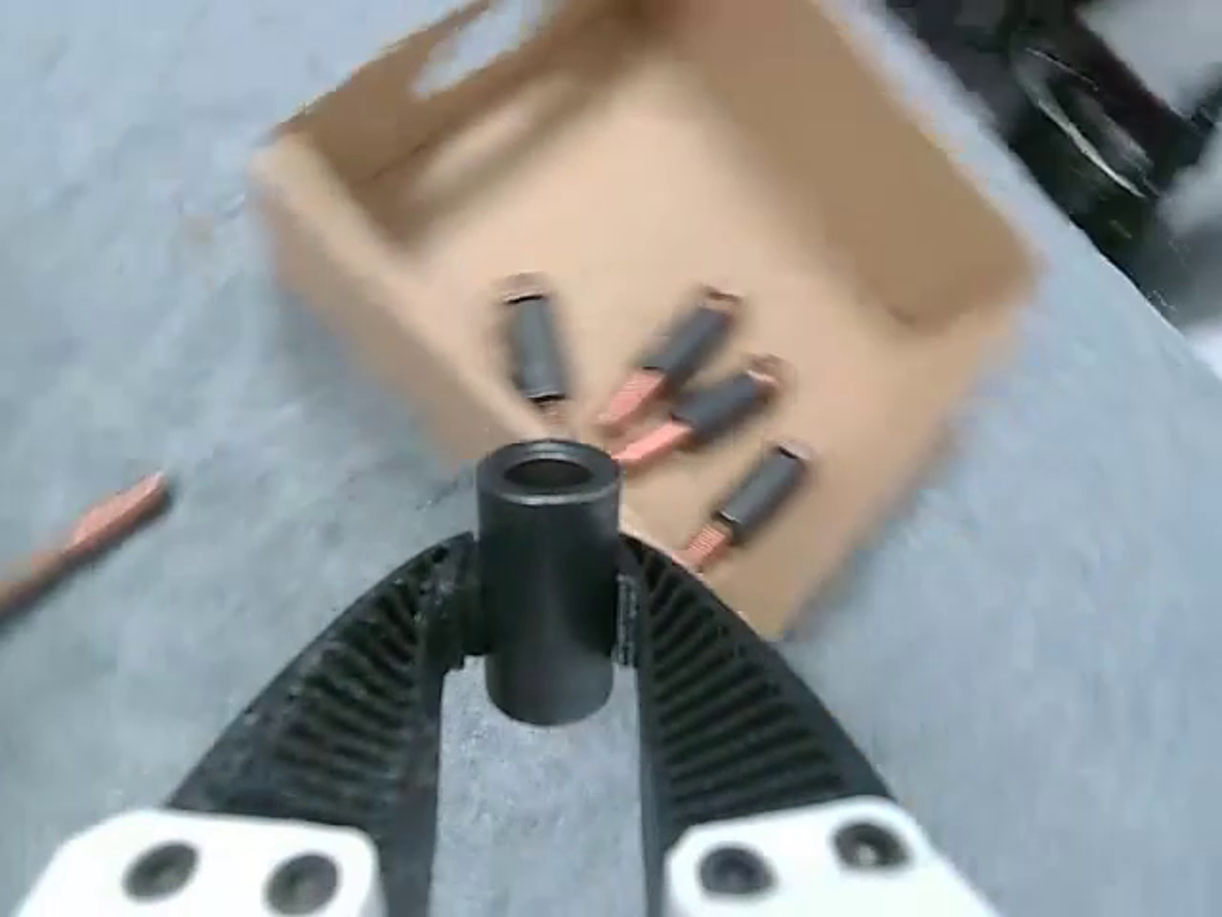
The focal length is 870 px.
1. The short black cylindrical sleeve, length end to end (cm)? Round it. Number only.
4
2. How far is the short black cylindrical sleeve from where the picture was taken (cm)? Round it. Number only.
13
3. Not the length, the width: how wide is the short black cylindrical sleeve (cm)? Round it. Number only.
2
